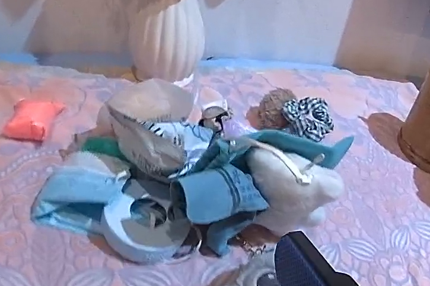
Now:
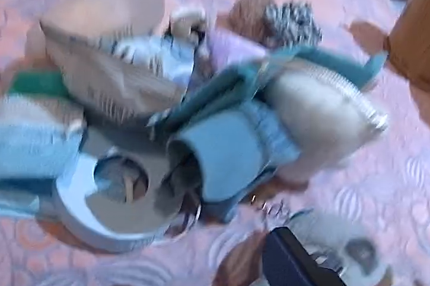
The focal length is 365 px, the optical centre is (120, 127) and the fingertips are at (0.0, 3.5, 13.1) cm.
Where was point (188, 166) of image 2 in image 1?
[182, 201]
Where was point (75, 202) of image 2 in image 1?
[114, 222]
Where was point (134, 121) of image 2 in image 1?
[159, 174]
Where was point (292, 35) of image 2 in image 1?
[302, 125]
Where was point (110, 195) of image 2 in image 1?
[139, 222]
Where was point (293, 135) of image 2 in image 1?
[263, 192]
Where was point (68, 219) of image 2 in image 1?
[108, 234]
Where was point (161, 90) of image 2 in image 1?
[175, 155]
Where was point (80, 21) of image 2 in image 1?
[135, 107]
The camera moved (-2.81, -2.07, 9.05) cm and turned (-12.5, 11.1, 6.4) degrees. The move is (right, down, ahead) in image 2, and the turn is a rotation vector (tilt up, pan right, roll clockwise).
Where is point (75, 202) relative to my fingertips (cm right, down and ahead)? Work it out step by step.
In image 1: (114, 222)
Lens distortion: small
Corrected for the turn = (114, 222) rotated by (12.5, -11.1, -6.4) degrees = (50, 145)
Shift in y = 145 - 202 = -57 px
Pixels from centre = 145 - 127 = 18 px
Depth = (focal length × move down - pixels from centre × move ahead) / shift = (365 × (-2.07) - 18 × 9.05) / (-57) = (-755.55 - 162.9) / (-57) = -918.45 / (-57) = 16.1 cm
Right of the camera = (x - centre x) × depth / focal length = (75 - 120) × 16.1 / 365 = -2.0 cm
Down from the camera = (y - centre y) × depth / focal length = (202 - 127) × 16.1 / 365 = 3.3 cm
From the fingertips = (right, down, depth) - fingertips = (-2.0, 3.3, 16.1) - (0.0, 3.5, 13.1) = (-2.0, -0.2, 3.0) cm
Would closing now pinch that exact spot? no
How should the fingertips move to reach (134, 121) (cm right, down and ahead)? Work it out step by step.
In image 1: (159, 174)
Lens distortion: small
Corrected for the turn = (159, 174) rotated by (12.5, -11.1, -6.4) degrees = (88, 93)
Shift in x = 88 - 134 = -46 px
Pixels from centre = 88 - 120 = -32 px
Depth = (focal length × move right - pixels from centre × move ahead) / shift = (365 × (-2.81) - (-32) × 9.05) / (-46) = (-1025.65 - (-289.6)) / (-46) = -736.05 / (-46) = 16.0 cm
Right of the camera = (x - centre x) × depth / focal length = (134 - 120) × 16.0 / 365 = 0.6 cm
Down from the camera = (y - centre y) × depth / focal length = (121 - 127) × 16.0 / 365 = -0.3 cm
From the fingertips = (right, down, depth) - fingertips = (0.6, -0.3, 16.0) - (0.0, 3.5, 13.1) = (0.6, -3.8, 2.9) cm
Would closing now pinch that exact spot? no
